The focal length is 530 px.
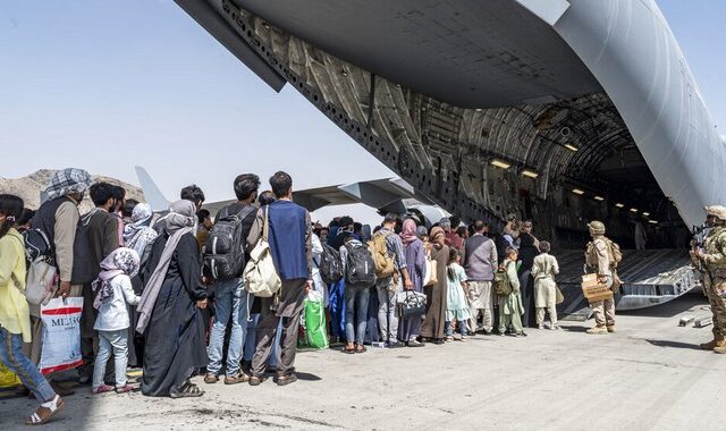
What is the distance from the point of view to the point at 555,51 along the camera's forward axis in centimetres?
968

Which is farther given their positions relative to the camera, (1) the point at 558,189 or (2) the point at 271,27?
(1) the point at 558,189

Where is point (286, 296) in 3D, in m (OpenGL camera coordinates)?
(-0.67, -0.71, -4.68)

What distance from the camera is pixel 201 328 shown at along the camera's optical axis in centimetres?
442

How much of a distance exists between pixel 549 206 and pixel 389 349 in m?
13.2

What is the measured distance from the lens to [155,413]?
12.0ft

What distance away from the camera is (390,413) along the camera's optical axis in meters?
3.77

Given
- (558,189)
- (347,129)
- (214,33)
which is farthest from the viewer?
(558,189)

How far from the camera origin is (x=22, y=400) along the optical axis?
4184 mm

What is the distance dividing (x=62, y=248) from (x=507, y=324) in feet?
22.0

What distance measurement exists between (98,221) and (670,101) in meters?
9.71

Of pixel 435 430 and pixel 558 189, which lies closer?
pixel 435 430

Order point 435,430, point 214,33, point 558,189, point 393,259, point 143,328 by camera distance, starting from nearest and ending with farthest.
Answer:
point 435,430
point 143,328
point 393,259
point 214,33
point 558,189

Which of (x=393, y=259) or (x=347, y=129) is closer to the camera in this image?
(x=393, y=259)

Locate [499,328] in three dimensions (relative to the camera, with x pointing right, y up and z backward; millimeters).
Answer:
(2184, -1804, -8531)

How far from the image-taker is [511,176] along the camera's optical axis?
53.4 ft

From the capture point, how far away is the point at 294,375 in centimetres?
477

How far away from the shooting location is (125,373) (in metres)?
4.38

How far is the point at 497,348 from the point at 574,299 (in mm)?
5355

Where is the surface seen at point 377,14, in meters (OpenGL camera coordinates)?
(0.23, 3.28, -8.70)

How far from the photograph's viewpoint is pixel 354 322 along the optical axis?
6.73m

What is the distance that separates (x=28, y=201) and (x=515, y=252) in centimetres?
5662

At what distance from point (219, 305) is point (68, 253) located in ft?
4.18
